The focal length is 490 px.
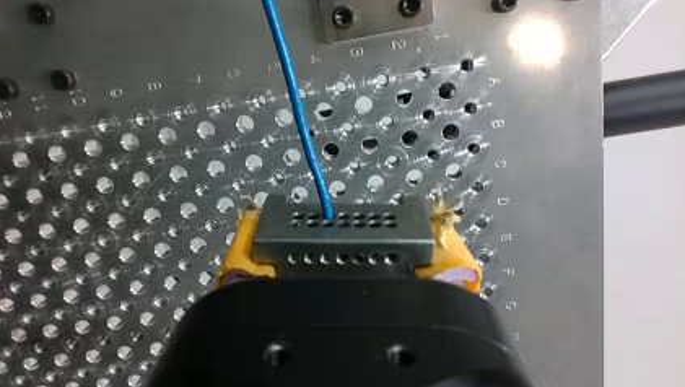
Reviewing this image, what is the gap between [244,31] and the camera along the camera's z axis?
0.23 meters

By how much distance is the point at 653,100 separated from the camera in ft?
0.87

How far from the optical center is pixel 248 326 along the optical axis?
0.257ft

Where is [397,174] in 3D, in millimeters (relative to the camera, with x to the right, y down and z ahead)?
(29, -10, 252)

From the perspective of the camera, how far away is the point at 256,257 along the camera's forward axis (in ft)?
0.39

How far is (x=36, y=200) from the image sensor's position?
263 millimetres

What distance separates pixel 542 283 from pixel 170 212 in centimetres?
20.6

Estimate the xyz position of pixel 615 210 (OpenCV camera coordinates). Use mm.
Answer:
(162, 10, 290)

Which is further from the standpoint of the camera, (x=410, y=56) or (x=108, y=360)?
(x=108, y=360)

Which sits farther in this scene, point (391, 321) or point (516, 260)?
point (516, 260)

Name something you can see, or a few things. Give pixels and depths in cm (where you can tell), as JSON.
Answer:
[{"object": "grey connector", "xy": [340, 220], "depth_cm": 12.4}, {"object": "tabletop", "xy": [121, 243], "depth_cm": 26.9}, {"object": "blue cable", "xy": [295, 103]}]

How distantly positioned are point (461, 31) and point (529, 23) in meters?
0.03

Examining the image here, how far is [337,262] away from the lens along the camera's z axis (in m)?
0.12

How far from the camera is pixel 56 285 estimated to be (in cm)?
27.8

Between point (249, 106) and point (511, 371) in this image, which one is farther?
point (249, 106)

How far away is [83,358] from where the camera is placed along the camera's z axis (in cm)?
29.2

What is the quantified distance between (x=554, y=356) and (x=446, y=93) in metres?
0.16

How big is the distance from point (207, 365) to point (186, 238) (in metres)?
0.21
